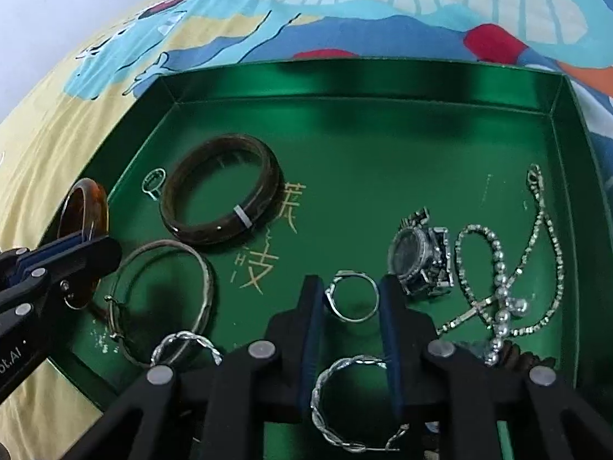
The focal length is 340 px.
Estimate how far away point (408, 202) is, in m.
0.16
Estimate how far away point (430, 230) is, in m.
0.13
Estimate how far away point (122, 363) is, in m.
0.13
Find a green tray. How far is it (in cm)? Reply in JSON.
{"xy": [370, 140], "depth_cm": 19.1}
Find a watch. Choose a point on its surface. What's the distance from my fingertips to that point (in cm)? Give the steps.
Where the fingertips would meet: pixel (354, 288), depth ≈ 12.9 cm
Watch: pixel (418, 257), depth ≈ 12.5 cm
Ahead = object depth - fingertip depth = 12.5 - 12.9 = -0.4 cm
Right of the fingertips ≈ 2.4 cm
Down from the fingertips ≈ -1.3 cm
Distance = √(ahead² + right² + down²) = √((-0.4)² + 2.4² + (-1.3)²) = 2.8 cm
